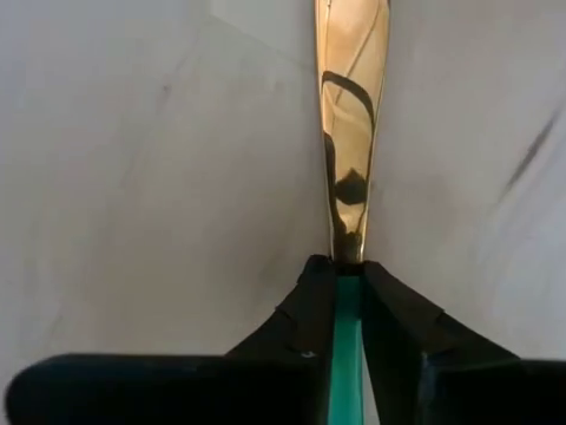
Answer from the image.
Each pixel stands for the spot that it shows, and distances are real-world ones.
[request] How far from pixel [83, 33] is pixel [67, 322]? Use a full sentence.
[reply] A straight line from pixel [67, 322] to pixel [83, 33] would be 7.0 cm long.
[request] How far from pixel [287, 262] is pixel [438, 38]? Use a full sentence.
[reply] A straight line from pixel [438, 38] to pixel [287, 262] would be 6.6 cm long.
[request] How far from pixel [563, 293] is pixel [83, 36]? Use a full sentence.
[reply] A straight line from pixel [83, 36] to pixel [563, 293] would be 13.6 cm long.
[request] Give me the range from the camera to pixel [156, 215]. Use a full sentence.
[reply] As far as I can tell, pixel [156, 215] is 9.5 cm from the camera.
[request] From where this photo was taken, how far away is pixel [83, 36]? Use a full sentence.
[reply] In this image, the depth of pixel [83, 36] is roughly 8.7 cm.
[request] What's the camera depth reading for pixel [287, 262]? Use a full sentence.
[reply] The distance between the camera and pixel [287, 262] comes out to 10.0 cm.
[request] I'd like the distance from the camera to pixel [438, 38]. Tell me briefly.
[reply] The distance from the camera to pixel [438, 38] is 8.9 cm.
